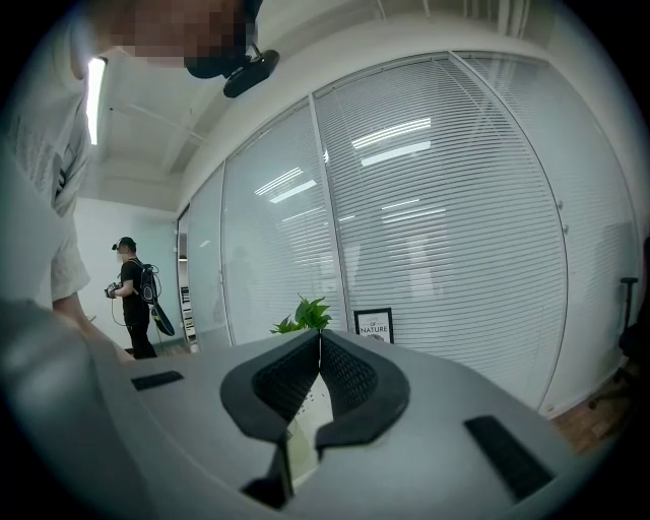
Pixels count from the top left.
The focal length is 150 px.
Which is the far one, the point at [347, 154] or the point at [449, 161]? Use a full sentence.
=> Between the point at [347, 154] and the point at [449, 161], the more distant from the lens is the point at [347, 154].
Quick sanity check: the point at [251, 243] more than 0.57 m out from the camera? True or false?
=> True.
Work out how far the point at [365, 178] is from the camera's viewpoint. Use a full sentence.
=> The camera depth at the point at [365, 178] is 0.669 m.
Is the point at [234, 252] less than 2.2 m from the camera? True or false?
=> True.
Estimate the distance between the camera and the point at [264, 271]. Use a full sentence.
=> Seen from the camera, the point at [264, 271] lies at a depth of 0.955 m.
